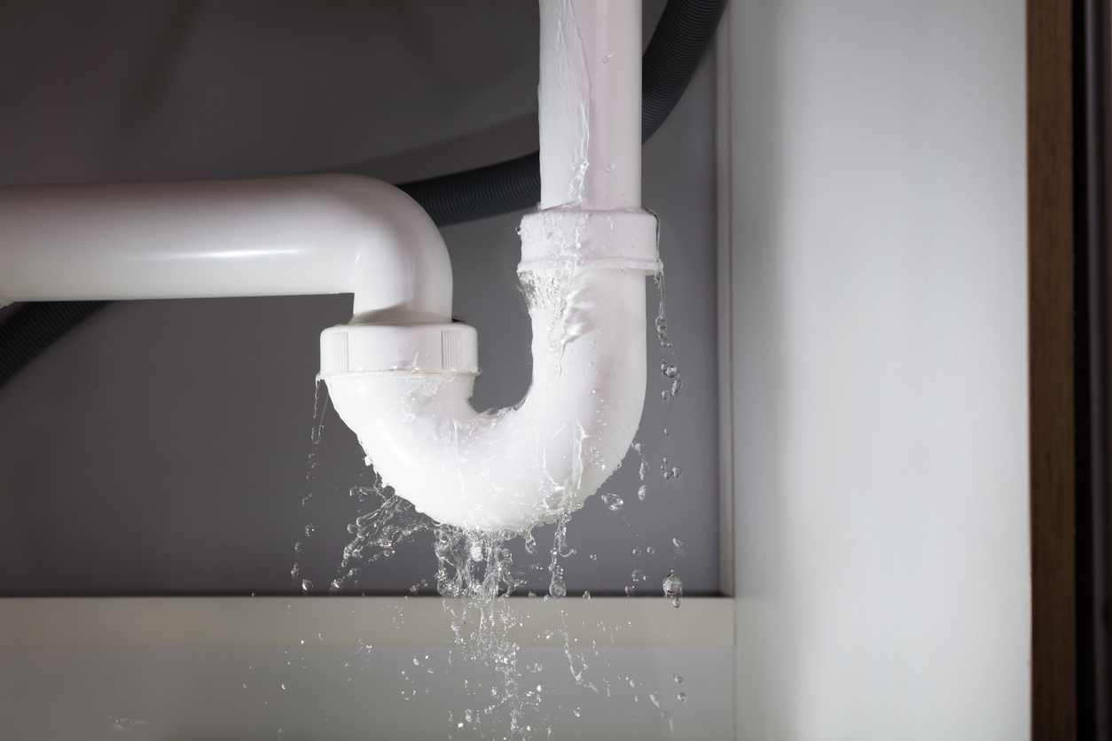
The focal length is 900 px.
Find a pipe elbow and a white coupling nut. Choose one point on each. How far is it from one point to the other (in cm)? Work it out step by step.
Pipe elbow: at (524, 434), depth ≈ 35.5 cm
White coupling nut: at (399, 349), depth ≈ 35.2 cm
Offset across the image ≈ 5.9 cm
Depth offset = 35.5 - 35.2 = 0.3 cm
Total distance = sqrt(offset across the image^2 + depth offset^2) = sqrt(5.9^2 + 0.3^2) = 5.9 cm
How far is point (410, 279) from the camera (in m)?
0.362
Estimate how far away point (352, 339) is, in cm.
35.8
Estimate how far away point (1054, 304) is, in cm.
23.7
